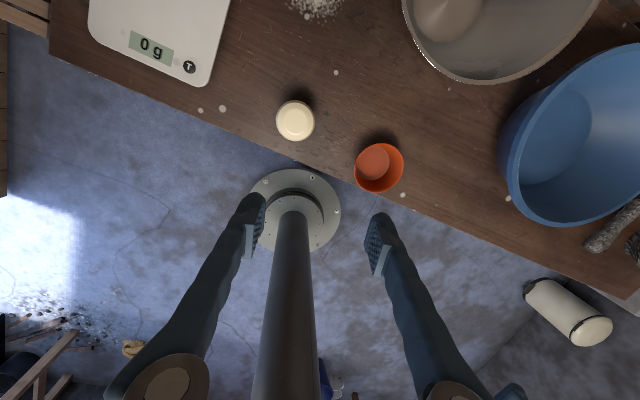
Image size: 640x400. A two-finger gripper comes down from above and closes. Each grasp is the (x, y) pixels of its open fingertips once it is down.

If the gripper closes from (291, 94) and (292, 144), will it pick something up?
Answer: Yes

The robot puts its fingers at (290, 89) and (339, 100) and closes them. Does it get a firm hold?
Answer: No

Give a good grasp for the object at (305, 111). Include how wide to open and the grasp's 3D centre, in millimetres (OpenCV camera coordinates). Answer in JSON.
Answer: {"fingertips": [[270, 115], [319, 125]], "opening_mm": 83, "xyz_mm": [-41, -133, 393]}

